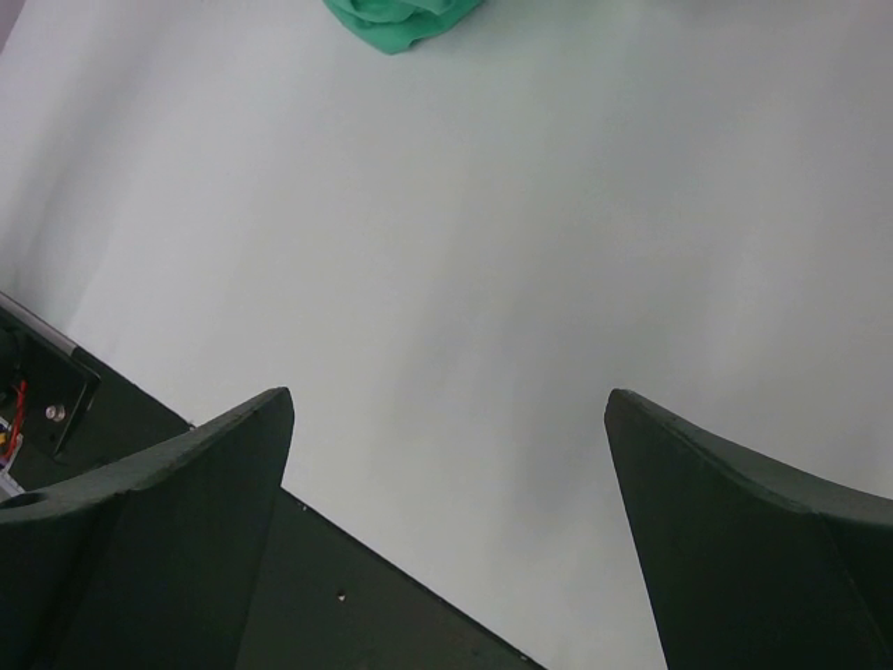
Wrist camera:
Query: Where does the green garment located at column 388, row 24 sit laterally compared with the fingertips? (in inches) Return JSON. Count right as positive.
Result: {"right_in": -1.6}
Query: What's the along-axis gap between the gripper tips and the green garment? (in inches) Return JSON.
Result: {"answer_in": 12.2}
